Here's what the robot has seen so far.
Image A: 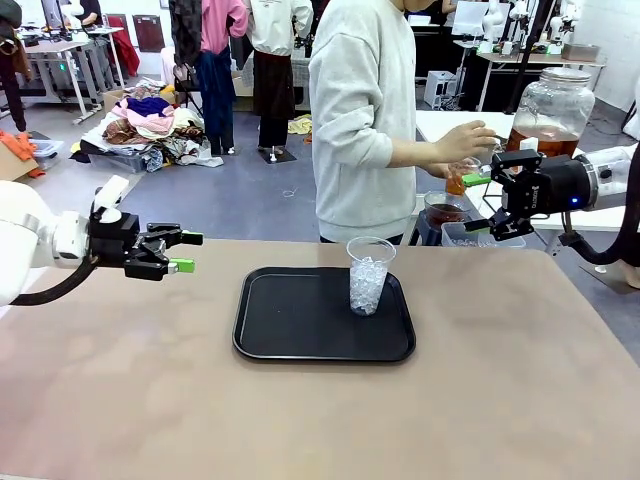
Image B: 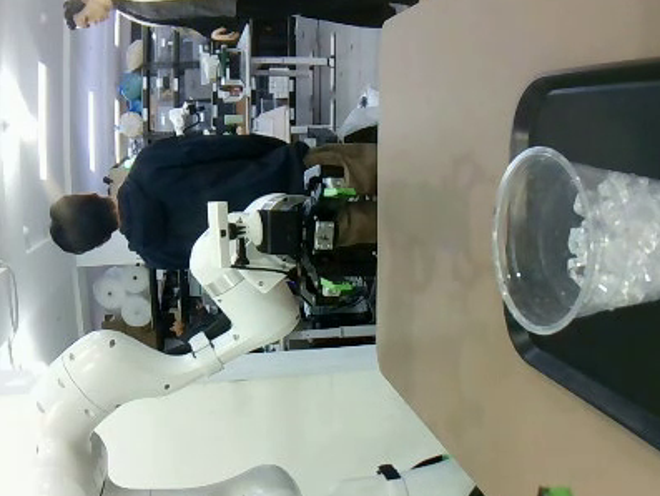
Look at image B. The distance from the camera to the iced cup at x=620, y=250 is 26.7cm.
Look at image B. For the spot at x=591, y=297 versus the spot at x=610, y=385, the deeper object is the spot at x=610, y=385.
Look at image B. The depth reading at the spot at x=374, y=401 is 198.6cm.
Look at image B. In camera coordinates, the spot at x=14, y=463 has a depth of 169.9cm.
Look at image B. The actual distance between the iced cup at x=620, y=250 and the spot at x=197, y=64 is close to 571.4cm.
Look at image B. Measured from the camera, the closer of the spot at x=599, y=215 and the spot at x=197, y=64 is the spot at x=599, y=215.
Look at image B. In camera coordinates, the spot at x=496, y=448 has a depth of 61.9cm.
